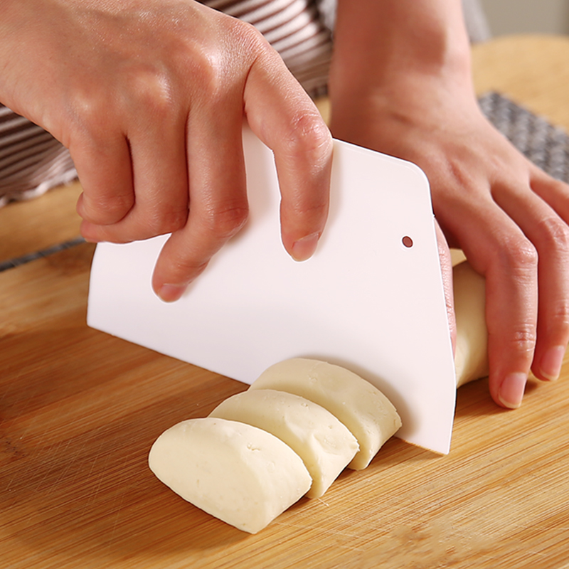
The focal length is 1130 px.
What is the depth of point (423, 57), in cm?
49.3
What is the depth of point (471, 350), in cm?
38.8
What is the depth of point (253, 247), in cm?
39.1
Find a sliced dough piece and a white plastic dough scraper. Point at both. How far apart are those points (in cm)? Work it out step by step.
Sliced dough piece: pixel (230, 470), depth ≈ 34.1 cm
White plastic dough scraper: pixel (312, 296), depth ≈ 38.4 cm
Gap in the image plane ≈ 5.8 cm
Depth gap = 38.4 - 34.1 = 4.3 cm
Total distance = sqrt(gap in the image plane^2 + depth gap^2) = sqrt(5.8^2 + 4.3^2) = 7.2 cm
